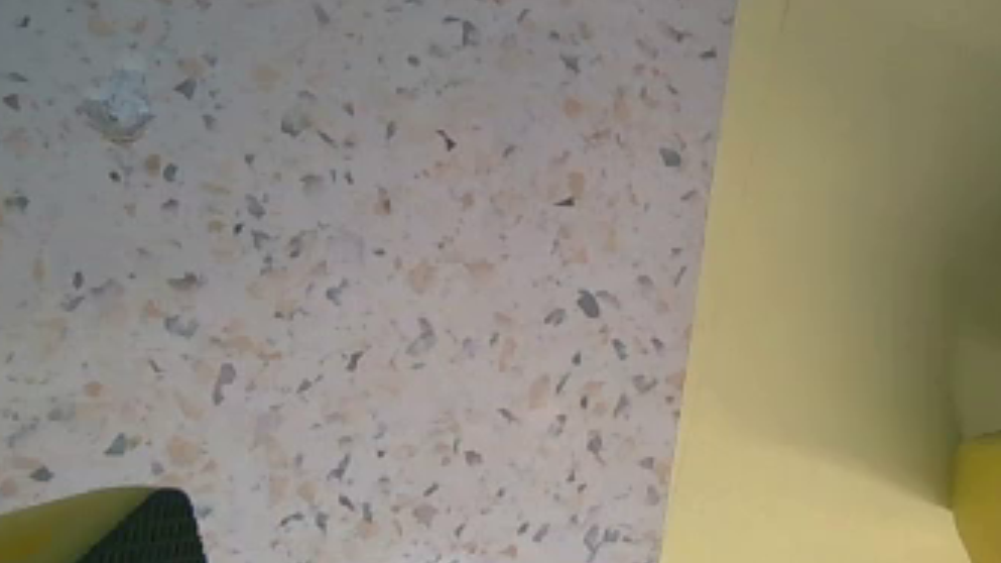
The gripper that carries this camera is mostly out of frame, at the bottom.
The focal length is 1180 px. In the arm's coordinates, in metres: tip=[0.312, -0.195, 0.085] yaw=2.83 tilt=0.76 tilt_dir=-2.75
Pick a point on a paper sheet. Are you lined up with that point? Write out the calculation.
Paper sheet: pixel (945, 134)
Where the gripper would land if lowered vertically: (312, 371)
Offset right in the picture ≈ 0.120 m
Offset up in the picture ≈ 0.029 m
Picture right, in the arm's axes = (cos(yaw), sin(yaw)) = (cos(2.83), sin(2.83)) = (-0.952, 0.307)
Picture up, in the arm's axes = (-sin(yaw), cos(yaw)) = (-0.307, -0.952)
Move = offset right · picture right + offset up · picture up = 0.120 · (-0.952, 0.307) + 0.029 · (-0.307, -0.952) = (-0.123, 0.009) m
New position = tip + move = (0.312, -0.195) + (-0.123, 0.009) = (0.189, -0.186) m
Distance to move = √((-0.123)² + 0.009²) = 0.123 m
Lined up (within 0.02 m)? 0.123 ≥ 0.02, so no
